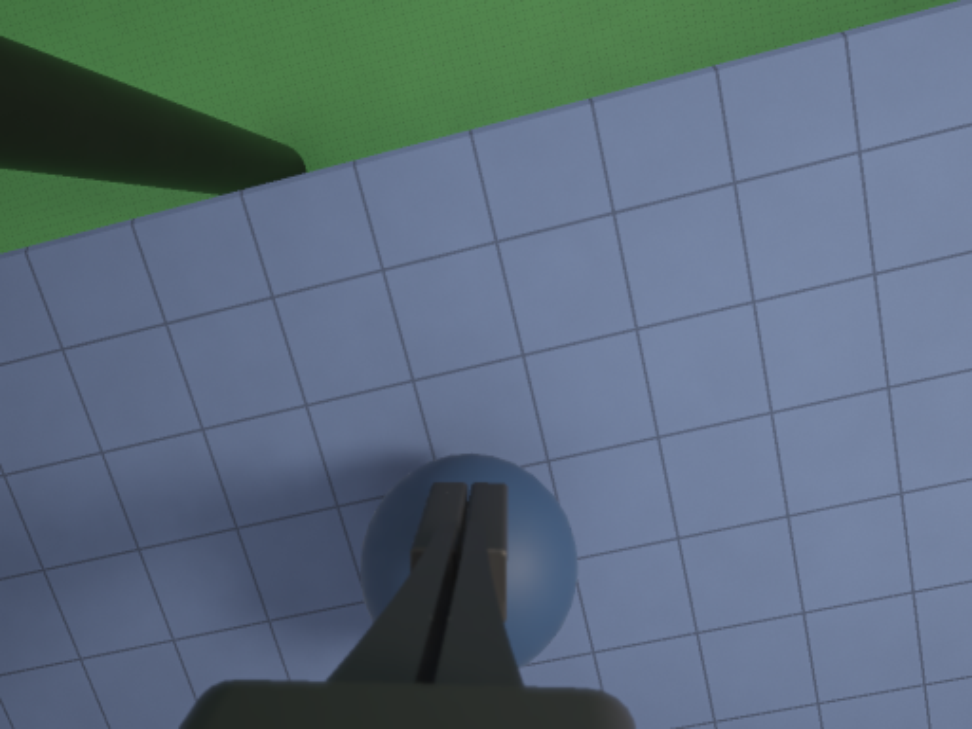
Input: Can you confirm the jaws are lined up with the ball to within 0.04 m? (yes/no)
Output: Yes
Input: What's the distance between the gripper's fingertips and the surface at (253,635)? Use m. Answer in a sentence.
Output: The distance separating the surface at (253,635) from the fingertips is 0.133 m.
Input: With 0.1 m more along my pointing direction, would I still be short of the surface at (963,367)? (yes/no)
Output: No
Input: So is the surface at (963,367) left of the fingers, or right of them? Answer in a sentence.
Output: To grasp the surface at (963,367), the jaws have to slide right.
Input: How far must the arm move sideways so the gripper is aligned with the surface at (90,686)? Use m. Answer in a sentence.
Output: The side-to-side move that centers the gripper on the surface at (90,686) is 0.155 m left.
